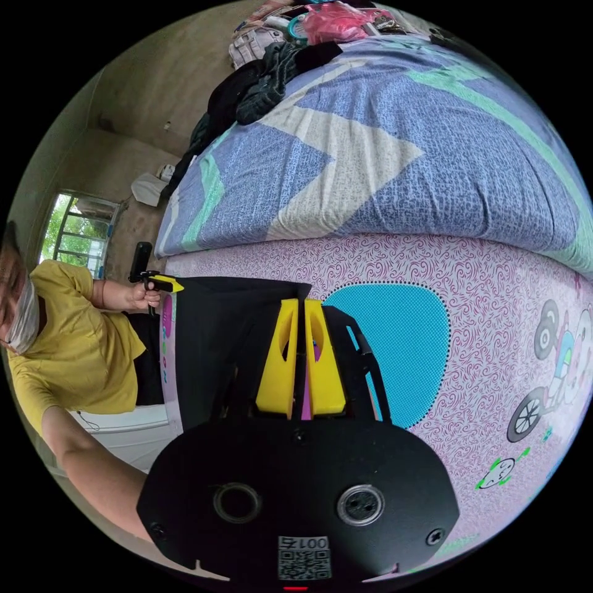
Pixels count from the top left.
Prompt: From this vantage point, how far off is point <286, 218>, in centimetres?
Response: 17.0

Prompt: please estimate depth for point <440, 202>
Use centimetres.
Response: 9.0

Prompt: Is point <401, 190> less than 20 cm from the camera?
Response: yes

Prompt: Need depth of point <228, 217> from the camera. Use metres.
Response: 0.232

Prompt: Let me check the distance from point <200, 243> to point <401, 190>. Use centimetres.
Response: 33.5

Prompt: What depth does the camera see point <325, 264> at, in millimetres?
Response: 203

